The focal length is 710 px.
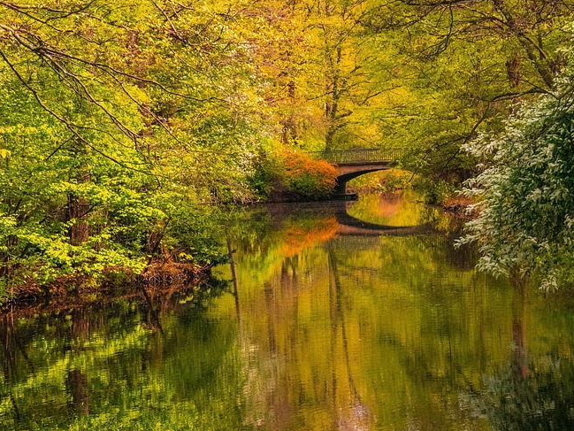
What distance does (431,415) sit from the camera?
905 cm

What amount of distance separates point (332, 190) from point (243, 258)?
20703 millimetres

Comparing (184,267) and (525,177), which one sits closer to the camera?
(525,177)

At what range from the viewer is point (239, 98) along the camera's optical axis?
49.2 feet

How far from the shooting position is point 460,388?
1002 cm

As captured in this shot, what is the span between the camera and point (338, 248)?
83.1 feet

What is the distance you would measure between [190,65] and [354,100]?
2765 centimetres

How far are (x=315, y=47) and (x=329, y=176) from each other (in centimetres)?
1276

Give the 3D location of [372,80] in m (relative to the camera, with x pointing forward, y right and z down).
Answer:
(34.37, 4.22, -6.67)

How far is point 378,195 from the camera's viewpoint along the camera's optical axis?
52.7 metres

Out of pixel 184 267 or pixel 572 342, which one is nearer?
pixel 572 342

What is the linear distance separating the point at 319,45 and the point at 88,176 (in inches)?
743

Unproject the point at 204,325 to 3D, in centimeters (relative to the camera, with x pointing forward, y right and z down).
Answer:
(1519, -167, 228)

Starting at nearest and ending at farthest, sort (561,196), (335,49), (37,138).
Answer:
(561,196), (37,138), (335,49)

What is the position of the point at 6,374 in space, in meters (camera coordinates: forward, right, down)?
(12.27, -4.46, 2.56)

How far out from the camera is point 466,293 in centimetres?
1602

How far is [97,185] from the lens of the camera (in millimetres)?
14708

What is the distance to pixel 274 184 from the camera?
1663 inches

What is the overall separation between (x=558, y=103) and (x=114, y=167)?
8.64m

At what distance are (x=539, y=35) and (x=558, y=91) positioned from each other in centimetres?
329

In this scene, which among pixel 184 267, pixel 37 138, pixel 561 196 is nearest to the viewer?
pixel 561 196

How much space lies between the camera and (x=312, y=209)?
40542 mm

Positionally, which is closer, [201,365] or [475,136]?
[201,365]
